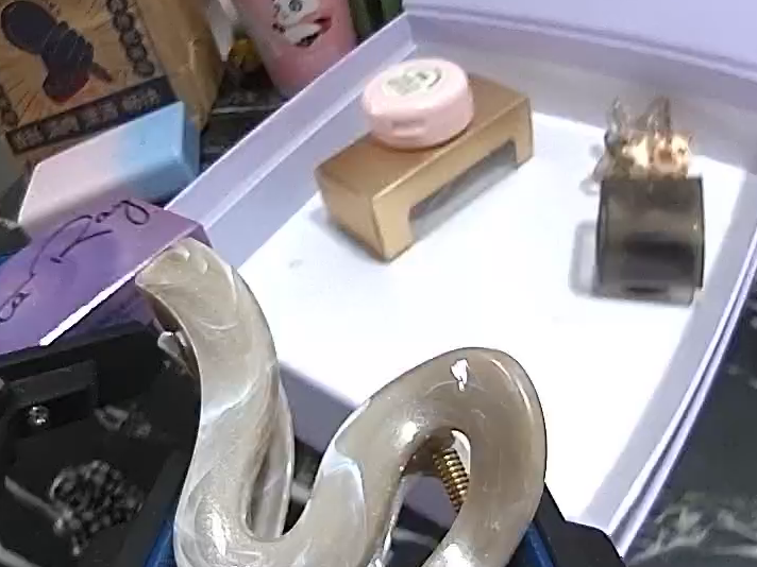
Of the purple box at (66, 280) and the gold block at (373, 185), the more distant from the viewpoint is the gold block.
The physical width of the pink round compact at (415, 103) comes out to 0.047 metres.
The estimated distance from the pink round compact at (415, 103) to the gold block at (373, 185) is 0.040 metres.
